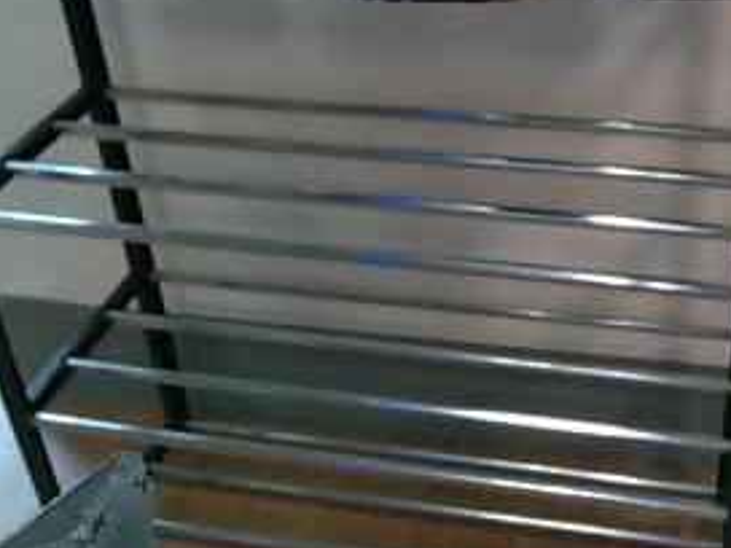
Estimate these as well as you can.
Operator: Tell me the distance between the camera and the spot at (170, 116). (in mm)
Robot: 867
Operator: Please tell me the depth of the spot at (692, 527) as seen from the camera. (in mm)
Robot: 861
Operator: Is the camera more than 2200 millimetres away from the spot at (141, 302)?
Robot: no
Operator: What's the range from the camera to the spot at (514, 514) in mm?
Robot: 894
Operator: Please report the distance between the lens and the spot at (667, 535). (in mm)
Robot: 856
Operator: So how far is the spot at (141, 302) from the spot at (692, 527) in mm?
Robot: 524
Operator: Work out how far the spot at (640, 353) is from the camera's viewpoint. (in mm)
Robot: 907
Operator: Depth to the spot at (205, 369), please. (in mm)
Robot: 1027
